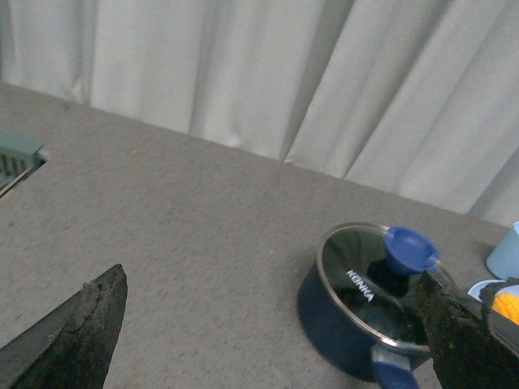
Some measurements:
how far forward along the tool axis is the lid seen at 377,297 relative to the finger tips 18.0 centimeters.
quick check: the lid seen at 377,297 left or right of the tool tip Right.
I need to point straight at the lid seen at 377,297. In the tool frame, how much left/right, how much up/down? 12.9 centimeters to the right / 17.7 centimeters down.
